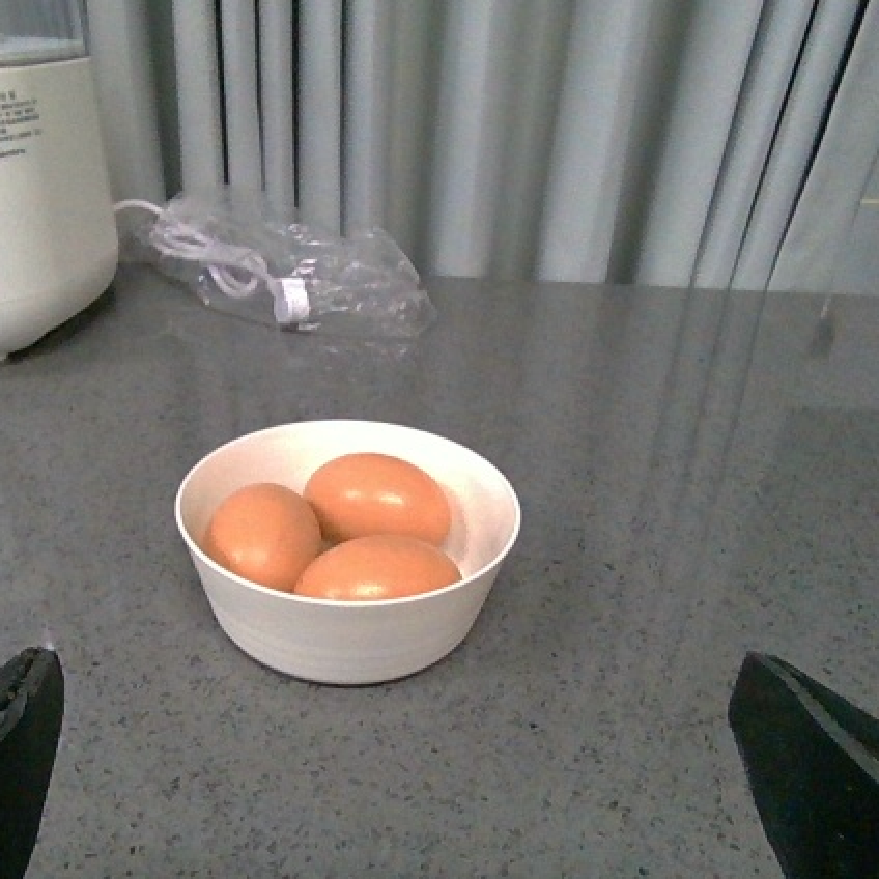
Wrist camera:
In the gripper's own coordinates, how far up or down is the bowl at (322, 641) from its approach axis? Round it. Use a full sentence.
In the end effector's frame, the vertical correction needed to align with the bowl at (322, 641) is 4 in down.
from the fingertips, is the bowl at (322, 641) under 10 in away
Yes.
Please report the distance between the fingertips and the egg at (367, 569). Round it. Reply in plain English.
Straight-line range from the fingertips to the egg at (367, 569): 6 in.
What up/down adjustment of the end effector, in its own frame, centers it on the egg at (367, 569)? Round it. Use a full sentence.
The gripper's vertical error to the egg at (367, 569), expressed in its own frame, is 3 in down.
